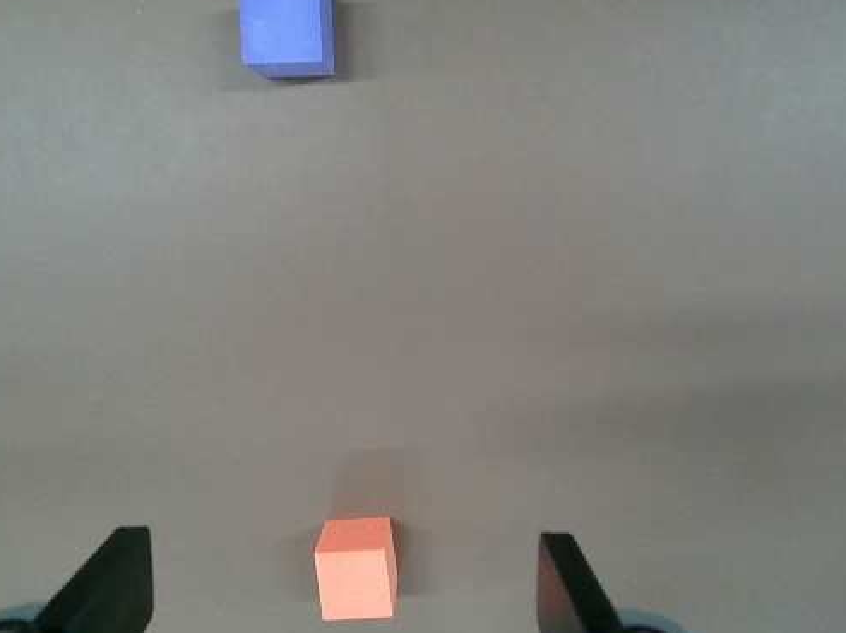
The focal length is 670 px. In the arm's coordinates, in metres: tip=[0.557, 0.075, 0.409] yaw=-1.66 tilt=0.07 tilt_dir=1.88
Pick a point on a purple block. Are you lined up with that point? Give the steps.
Purple block: pixel (286, 26)
Going straight down, the gripper lands at: (409, 304)
Offset right in the image ~ -0.084 m
Offset up in the image ~ 0.213 m
Image right, in the arm's axes = (cos(yaw), sin(yaw)) = (cos(-1.66), sin(-1.66)) = (-0.089, -0.996)
Image up, in the arm's axes = (-sin(yaw), cos(yaw)) = (0.996, -0.089)
Move = offset right * image right + offset up * image up = -0.084 * (-0.089, -0.996) + 0.213 * (0.996, -0.089) = (0.220, 0.065) m
Target = tip + move = (0.557, 0.075) + (0.220, 0.065) = (0.777, 0.140) m
Length of the move = sqrt(0.220**2 + 0.065**2) = 0.229 m
Lined up (within 0.02 m)? 0.229 >= 0.02, so no
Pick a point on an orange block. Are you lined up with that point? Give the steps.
Orange block: pixel (357, 568)
Going straight down, the gripper lands at: (409, 304)
Offset right in the image ~ -0.044 m
Offset up in the image ~ -0.218 m
Image right, in the arm's axes = (cos(yaw), sin(yaw)) = (cos(-1.66), sin(-1.66)) = (-0.089, -0.996)
Image up, in the arm's axes = (-sin(yaw), cos(yaw)) = (0.996, -0.089)
Move = offset right * image right + offset up * image up = -0.044 * (-0.089, -0.996) + (-0.218) * (0.996, -0.089) = (-0.213, 0.063) m
Target = tip + move = (0.557, 0.075) + (-0.213, 0.063) = (0.344, 0.138) m
Length of the move = sqrt((-0.213)**2 + 0.063**2) = 0.222 m
Lined up (within 0.02 m)? 0.222 >= 0.02, so no
